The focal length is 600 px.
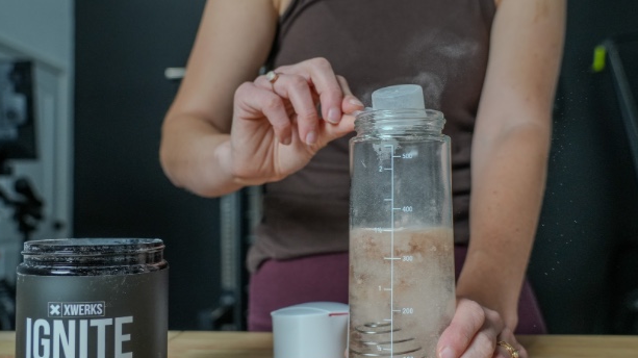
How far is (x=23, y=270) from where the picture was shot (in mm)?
402

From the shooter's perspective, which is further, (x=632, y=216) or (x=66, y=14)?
(x=66, y=14)

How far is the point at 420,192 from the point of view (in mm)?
445

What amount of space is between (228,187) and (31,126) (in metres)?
1.55

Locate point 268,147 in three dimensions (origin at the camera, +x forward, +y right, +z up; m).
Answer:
(0.60, -0.05, 0.03)

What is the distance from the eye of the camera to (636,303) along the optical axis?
1.39 meters

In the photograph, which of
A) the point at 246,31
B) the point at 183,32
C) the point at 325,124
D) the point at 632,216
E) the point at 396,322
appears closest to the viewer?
the point at 396,322

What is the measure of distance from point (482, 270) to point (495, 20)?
34 centimetres

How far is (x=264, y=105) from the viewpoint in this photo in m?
0.51

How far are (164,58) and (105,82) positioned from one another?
1.19 ft

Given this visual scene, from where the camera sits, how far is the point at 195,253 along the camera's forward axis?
191 centimetres

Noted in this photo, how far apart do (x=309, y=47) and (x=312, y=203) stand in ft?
0.70

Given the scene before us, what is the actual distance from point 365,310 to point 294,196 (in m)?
0.42

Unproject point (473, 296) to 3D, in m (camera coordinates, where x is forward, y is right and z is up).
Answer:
(0.56, 0.14, -0.11)

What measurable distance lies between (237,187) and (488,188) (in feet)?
0.97

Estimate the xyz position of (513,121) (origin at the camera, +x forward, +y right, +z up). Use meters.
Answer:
(0.71, 0.23, 0.07)

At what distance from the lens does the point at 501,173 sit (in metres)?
0.66

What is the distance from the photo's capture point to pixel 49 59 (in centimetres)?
299

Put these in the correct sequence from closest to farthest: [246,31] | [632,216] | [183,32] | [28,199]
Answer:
[246,31] < [632,216] < [183,32] < [28,199]

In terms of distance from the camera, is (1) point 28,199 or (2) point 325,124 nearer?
(2) point 325,124

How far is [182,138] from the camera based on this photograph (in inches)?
30.2

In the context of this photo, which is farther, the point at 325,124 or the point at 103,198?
the point at 103,198

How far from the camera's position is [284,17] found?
0.83 m
